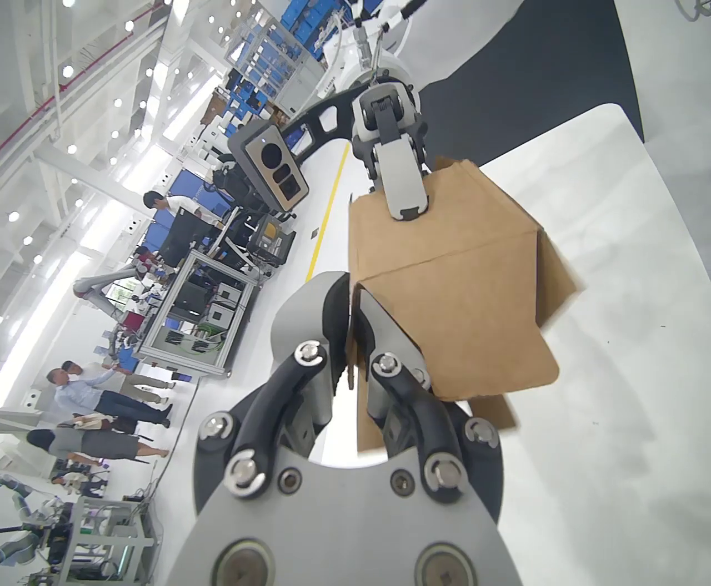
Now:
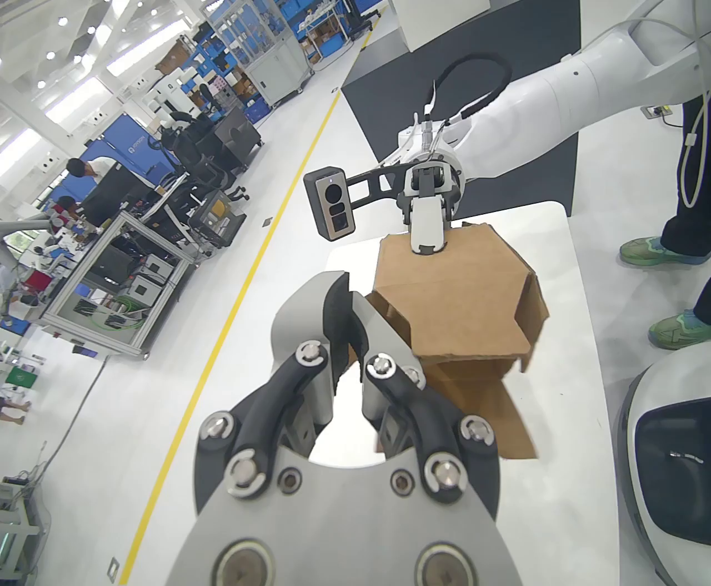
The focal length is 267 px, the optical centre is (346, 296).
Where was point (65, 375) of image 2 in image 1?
[167, 400]
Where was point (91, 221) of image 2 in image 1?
[169, 264]
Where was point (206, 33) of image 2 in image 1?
[236, 79]
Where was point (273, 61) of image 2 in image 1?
[297, 85]
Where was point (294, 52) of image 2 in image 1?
[314, 71]
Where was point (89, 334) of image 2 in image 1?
[180, 360]
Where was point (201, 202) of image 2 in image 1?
[255, 228]
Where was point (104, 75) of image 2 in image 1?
[162, 141]
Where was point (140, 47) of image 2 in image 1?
[186, 109]
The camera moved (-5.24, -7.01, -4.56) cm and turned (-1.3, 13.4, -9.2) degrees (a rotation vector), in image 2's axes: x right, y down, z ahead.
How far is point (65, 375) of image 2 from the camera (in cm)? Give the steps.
In image 1: (167, 400)
Lens distortion: too large to triangulate
Depth ≈ 365.4 cm
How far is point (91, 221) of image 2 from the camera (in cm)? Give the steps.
In image 1: (169, 264)
Lens distortion: too large to triangulate
Depth ≈ 256.2 cm
